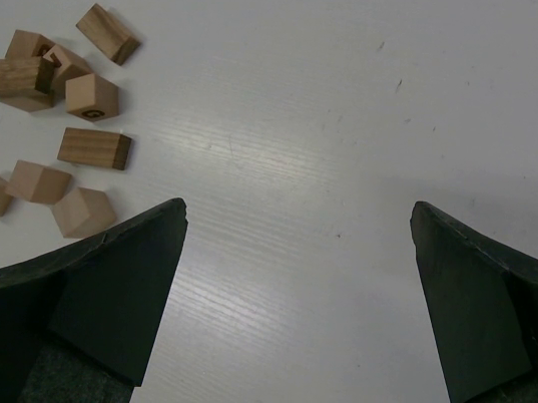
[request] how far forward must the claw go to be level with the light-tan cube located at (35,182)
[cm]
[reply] 10.8cm.
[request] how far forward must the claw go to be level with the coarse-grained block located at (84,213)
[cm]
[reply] 8.0cm.
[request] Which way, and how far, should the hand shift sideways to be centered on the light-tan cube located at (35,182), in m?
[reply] Left: 0.223m.
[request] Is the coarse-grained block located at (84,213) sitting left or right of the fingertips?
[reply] Left.
